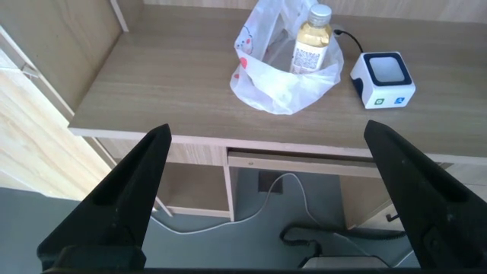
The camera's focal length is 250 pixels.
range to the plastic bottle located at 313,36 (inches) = 17.8
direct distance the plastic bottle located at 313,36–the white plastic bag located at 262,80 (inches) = 4.7
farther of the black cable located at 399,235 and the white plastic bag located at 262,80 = black cable
